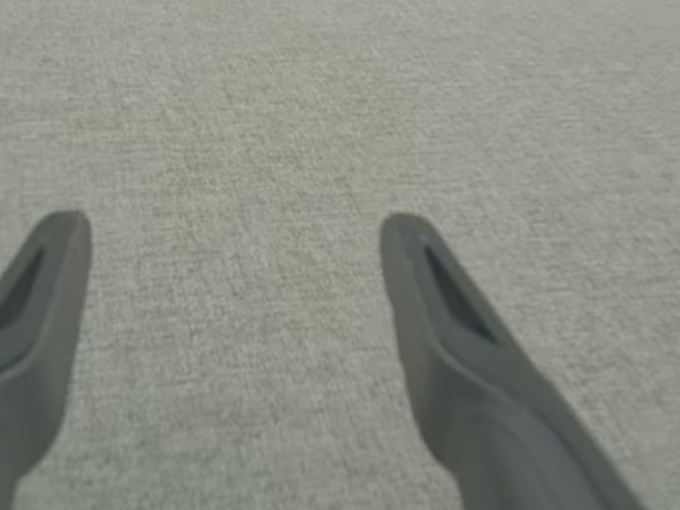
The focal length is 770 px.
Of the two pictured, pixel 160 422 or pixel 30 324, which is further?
pixel 160 422

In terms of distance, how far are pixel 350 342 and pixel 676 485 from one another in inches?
2.63

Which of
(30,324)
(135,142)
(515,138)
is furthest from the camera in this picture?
(515,138)

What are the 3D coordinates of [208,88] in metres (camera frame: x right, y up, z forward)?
(-0.039, 0.049, 0.221)

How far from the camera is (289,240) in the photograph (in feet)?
0.593

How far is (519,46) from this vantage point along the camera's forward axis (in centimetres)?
27.8

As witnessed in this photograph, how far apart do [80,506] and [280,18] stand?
0.604 ft

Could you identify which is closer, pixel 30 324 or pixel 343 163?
pixel 30 324

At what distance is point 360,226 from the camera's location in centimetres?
18.9

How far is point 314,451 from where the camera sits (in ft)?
0.477

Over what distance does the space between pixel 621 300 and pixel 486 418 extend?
12.2cm

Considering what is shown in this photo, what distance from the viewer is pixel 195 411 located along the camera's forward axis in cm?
14.5

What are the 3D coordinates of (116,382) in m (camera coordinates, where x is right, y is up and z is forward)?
(-0.043, -0.024, 0.146)

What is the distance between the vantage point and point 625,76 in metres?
0.275

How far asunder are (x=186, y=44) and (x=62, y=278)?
0.547 feet

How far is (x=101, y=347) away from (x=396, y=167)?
3.76 inches

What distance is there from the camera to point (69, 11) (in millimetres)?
243

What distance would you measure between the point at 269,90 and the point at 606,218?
0.100m

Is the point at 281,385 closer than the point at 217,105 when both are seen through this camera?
Yes

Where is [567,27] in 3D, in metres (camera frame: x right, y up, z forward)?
(0.087, 0.087, 0.298)

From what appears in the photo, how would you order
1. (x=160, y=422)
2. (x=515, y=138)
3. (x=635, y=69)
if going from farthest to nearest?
(x=635, y=69), (x=515, y=138), (x=160, y=422)

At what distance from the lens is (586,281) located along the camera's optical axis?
19.1cm

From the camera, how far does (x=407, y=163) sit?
0.693ft
